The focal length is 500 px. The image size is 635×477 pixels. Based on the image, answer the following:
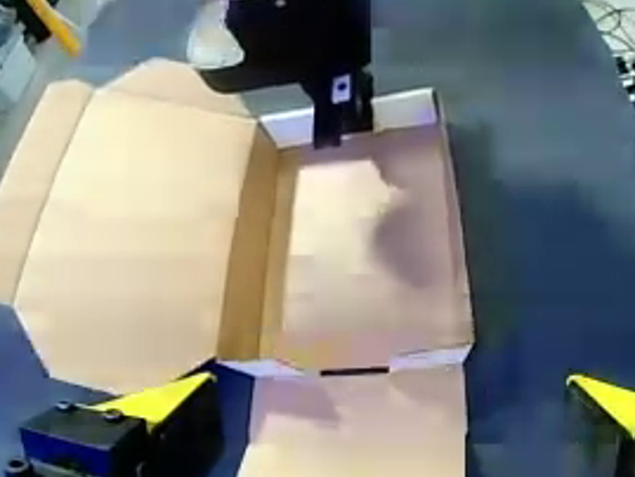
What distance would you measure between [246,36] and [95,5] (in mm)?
3212

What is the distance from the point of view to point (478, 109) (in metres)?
0.364

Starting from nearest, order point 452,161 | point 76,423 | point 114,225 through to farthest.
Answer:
1. point 76,423
2. point 114,225
3. point 452,161

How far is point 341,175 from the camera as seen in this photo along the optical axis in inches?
14.83

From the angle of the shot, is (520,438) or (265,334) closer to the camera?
(520,438)

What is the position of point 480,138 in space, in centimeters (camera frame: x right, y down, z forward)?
(12.0, -7.5, 35.2)

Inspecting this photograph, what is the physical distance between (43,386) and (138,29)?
1.620 ft

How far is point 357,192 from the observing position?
364 mm

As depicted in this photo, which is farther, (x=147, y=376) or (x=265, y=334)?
(x=265, y=334)

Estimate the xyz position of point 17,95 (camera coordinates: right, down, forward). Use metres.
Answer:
(-1.817, -0.794, 2.498)

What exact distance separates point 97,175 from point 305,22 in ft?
0.587

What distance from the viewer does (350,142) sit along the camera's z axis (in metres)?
0.391

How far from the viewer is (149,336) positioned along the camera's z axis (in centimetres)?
29.2

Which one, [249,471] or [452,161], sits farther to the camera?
[452,161]

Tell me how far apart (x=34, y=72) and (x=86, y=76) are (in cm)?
258.6

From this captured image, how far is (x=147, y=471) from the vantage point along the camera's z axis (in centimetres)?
8.0

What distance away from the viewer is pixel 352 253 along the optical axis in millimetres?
341

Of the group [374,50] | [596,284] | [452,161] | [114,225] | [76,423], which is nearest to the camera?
[76,423]

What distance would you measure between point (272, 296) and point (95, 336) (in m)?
0.126

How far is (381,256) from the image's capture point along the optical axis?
0.332 metres

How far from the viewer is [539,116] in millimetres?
342

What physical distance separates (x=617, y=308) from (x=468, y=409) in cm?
10.9

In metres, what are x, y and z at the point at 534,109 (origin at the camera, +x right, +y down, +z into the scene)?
(0.164, -0.098, 0.346)
